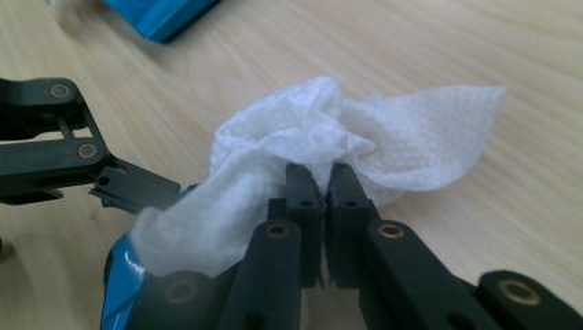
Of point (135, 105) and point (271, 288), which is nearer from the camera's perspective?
point (271, 288)

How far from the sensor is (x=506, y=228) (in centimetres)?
10.9

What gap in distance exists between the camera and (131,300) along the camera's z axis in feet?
0.362

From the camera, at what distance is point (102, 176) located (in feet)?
0.292

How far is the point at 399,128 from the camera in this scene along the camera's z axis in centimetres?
9.9

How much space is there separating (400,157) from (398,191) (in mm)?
12

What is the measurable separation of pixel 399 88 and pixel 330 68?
0.123ft

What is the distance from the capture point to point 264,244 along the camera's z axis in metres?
0.060

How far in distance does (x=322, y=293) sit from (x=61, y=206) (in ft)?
0.499

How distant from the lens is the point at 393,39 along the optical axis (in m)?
0.156

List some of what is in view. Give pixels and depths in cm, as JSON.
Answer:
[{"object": "white wipe", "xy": [289, 151], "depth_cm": 8.9}]

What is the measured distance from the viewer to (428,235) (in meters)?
0.115

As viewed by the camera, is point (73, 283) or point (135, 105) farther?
point (135, 105)

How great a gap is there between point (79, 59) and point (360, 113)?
224 mm

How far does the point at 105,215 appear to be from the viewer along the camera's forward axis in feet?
0.512

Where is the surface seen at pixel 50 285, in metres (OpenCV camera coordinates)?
(-0.120, 0.060, 0.147)

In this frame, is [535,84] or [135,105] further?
[135,105]

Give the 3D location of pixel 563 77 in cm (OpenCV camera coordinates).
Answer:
(11.5, -3.7, 12.6)
